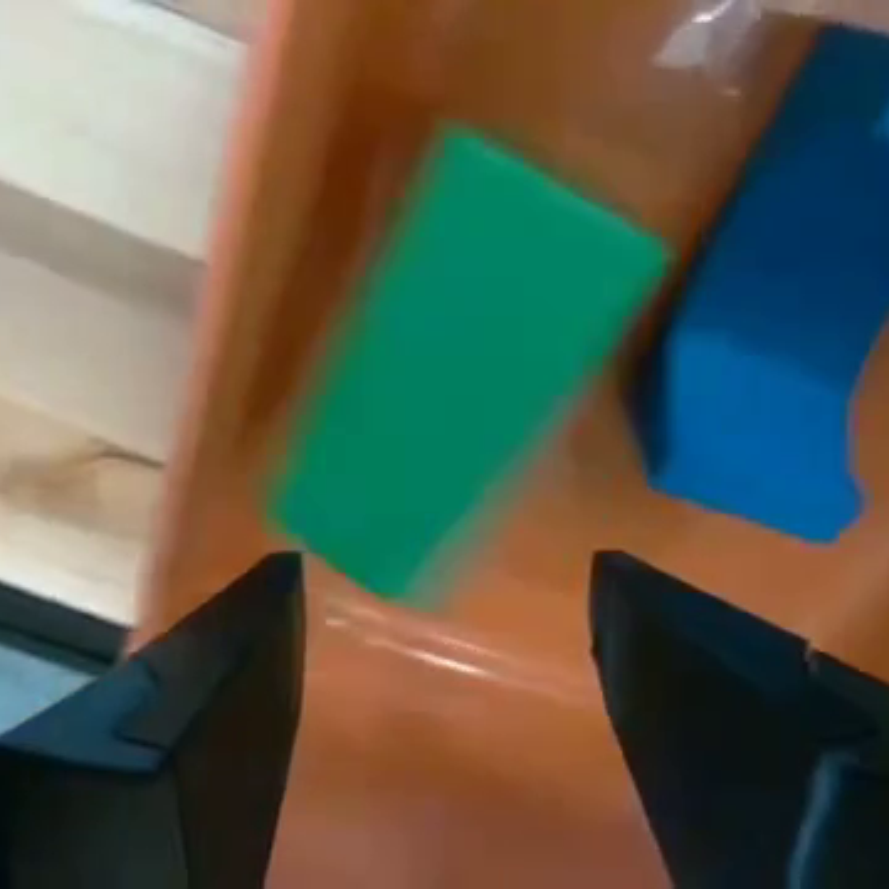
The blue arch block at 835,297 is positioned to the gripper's right.
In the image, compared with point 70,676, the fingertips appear higher.
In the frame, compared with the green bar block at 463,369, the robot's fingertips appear lower.
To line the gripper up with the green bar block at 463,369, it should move 0.0 centimetres to the right and 2.7 centimetres up.
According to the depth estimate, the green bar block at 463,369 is 10.8 centimetres from the camera.
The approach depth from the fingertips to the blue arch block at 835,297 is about 1.6 centimetres.
